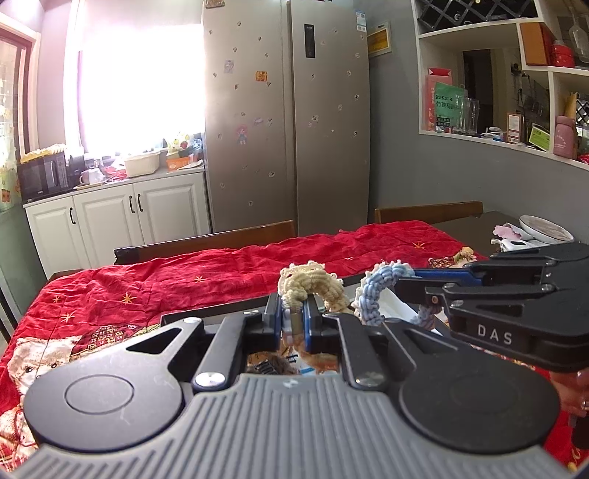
Locate a fridge with one point. <287, 110>
Give an estimate of the distance between point <360, 109> and point <161, 19>. Give it in mm. Answer in a sentence. The distance from point <360, 109> to point <161, 19> is 1669 mm.
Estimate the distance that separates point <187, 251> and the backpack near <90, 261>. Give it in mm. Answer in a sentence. I don't see a backpack.
So how far away from us is point <97, 349> in this picture? Give it in mm. Answer in a sentence. The camera sees point <97, 349> at a depth of 281 mm.
Where in the image do you see a red quilted cloth, and how far from the camera (in mm)? <184, 280>, 446 mm
